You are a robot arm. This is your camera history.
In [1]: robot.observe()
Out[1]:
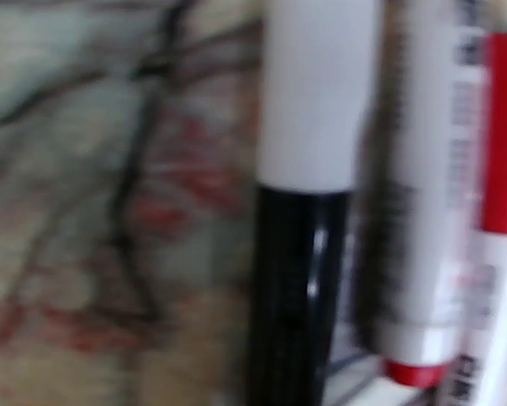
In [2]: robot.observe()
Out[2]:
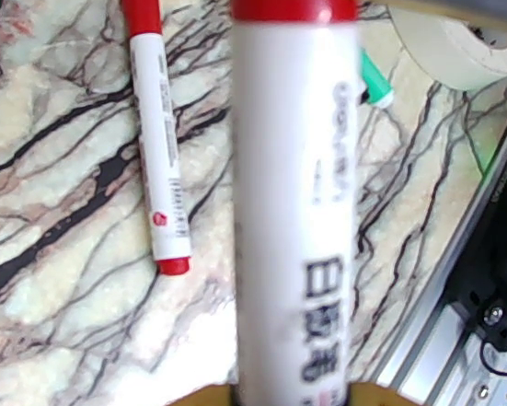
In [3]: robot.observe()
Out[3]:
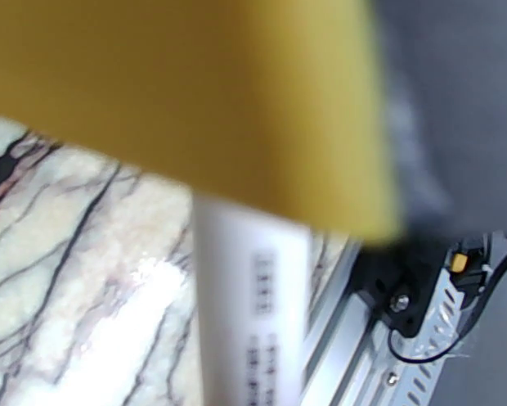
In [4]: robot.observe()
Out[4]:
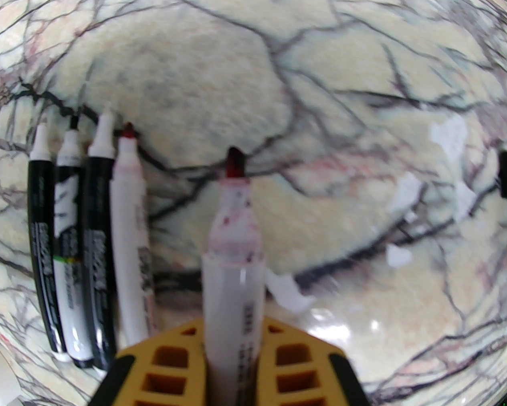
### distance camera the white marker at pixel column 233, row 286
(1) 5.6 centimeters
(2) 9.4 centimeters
1

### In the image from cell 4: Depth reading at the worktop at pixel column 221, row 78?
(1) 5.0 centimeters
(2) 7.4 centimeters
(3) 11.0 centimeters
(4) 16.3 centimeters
3

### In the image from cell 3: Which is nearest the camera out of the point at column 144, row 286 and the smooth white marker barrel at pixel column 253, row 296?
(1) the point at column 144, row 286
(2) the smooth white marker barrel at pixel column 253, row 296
2

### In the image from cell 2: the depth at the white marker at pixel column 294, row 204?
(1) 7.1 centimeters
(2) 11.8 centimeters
1

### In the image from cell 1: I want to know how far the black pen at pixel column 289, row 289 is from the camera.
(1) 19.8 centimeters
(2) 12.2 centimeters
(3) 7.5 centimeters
3

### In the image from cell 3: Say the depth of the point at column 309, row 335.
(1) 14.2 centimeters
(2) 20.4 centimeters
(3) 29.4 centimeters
3

